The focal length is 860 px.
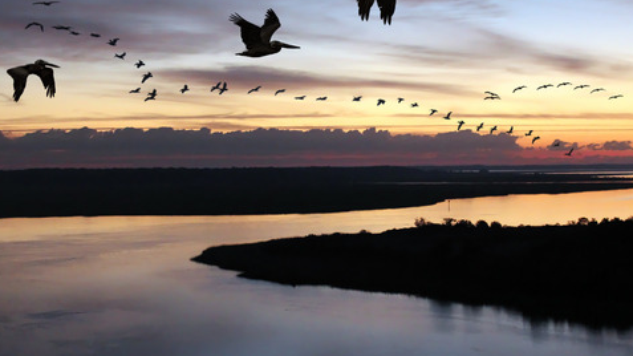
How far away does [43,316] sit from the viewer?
40.3m

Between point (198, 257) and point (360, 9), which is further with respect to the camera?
point (198, 257)

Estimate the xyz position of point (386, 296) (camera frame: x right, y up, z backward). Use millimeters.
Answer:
(3558, -5969, -43274)

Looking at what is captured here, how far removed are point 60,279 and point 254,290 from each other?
1185 centimetres

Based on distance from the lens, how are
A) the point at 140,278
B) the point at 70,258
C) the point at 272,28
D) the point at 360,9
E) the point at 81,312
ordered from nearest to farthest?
the point at 360,9, the point at 272,28, the point at 81,312, the point at 140,278, the point at 70,258

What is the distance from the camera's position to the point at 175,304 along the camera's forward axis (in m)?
42.3

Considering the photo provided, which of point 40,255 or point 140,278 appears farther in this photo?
point 40,255

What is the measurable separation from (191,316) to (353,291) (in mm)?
9318

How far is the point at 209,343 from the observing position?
34.8 metres

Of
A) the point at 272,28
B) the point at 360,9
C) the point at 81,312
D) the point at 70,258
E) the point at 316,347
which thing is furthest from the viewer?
the point at 70,258

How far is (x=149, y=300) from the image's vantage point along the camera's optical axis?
43.5m

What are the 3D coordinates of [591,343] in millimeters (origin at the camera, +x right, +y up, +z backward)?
(10541, -6356, -32428)

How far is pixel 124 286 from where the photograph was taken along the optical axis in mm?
47905

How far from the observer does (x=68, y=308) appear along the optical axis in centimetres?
4217

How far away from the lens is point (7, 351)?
112 ft

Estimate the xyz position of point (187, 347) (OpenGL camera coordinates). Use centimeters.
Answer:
(-497, -658, -3433)

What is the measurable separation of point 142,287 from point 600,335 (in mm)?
24720

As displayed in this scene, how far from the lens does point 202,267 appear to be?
177ft

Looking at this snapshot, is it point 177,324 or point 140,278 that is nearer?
point 177,324

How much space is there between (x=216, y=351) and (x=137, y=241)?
1501 inches

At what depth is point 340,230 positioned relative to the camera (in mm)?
75656

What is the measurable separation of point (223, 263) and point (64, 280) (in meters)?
9.69

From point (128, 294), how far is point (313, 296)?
9.68 metres
